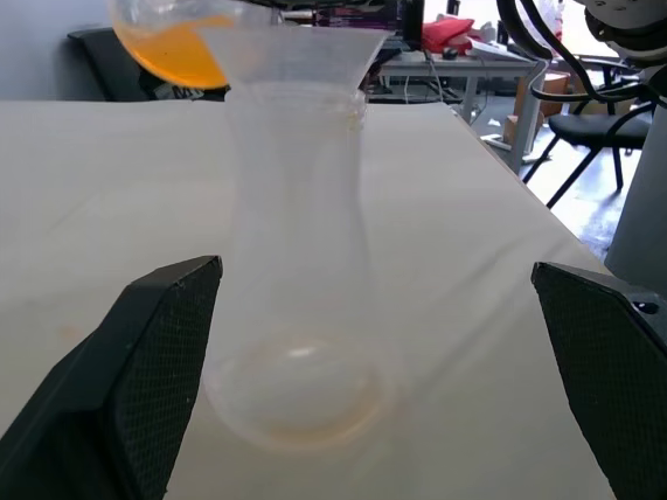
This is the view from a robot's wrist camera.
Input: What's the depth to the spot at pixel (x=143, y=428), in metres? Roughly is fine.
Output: 0.07 metres from the camera.
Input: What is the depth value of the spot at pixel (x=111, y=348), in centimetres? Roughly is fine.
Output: 6 centimetres.
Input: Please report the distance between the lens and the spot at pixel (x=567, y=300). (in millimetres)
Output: That's 91 millimetres.
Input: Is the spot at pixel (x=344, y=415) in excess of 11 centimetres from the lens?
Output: yes
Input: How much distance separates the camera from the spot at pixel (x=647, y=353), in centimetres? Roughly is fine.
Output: 7 centimetres or so.
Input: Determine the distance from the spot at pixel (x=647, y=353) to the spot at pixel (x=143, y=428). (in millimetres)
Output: ~74 millimetres
